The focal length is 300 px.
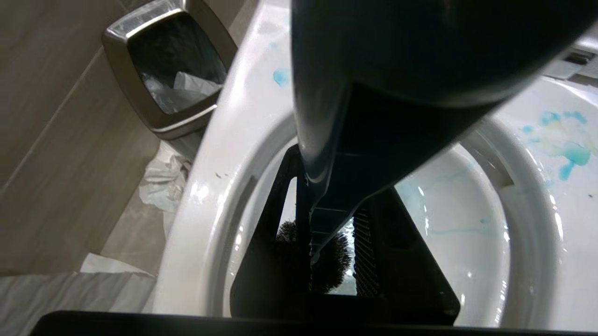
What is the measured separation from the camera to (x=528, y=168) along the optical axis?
0.270 metres

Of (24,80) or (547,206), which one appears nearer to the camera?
(547,206)

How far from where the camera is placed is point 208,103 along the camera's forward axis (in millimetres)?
424

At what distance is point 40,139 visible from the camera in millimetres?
448

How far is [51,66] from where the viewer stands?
42.8 cm

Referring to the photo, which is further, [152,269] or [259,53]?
[152,269]

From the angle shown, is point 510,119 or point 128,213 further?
point 128,213

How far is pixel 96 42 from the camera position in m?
0.480

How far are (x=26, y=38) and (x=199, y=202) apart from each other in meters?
0.358

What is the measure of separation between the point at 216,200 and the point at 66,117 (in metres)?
0.386

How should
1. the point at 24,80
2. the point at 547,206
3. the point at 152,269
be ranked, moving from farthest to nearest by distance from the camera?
the point at 152,269
the point at 24,80
the point at 547,206

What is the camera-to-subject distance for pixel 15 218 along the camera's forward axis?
0.452 metres

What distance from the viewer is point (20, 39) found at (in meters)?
0.381

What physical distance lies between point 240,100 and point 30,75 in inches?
13.39

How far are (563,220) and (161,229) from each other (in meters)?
0.712

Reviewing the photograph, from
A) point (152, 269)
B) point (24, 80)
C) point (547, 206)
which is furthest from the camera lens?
point (152, 269)

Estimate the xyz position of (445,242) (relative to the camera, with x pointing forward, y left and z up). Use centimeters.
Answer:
(37.0, -18.0, -9.4)

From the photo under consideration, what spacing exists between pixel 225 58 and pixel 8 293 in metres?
0.426

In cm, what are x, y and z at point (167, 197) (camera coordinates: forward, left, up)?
(67.8, 30.4, -6.8)

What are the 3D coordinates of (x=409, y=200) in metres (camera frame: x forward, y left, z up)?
(0.403, -0.146, -0.045)

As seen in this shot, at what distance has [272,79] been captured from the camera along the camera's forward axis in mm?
290

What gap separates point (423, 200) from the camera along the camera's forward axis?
1.305 ft

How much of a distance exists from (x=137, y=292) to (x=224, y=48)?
54.1 centimetres
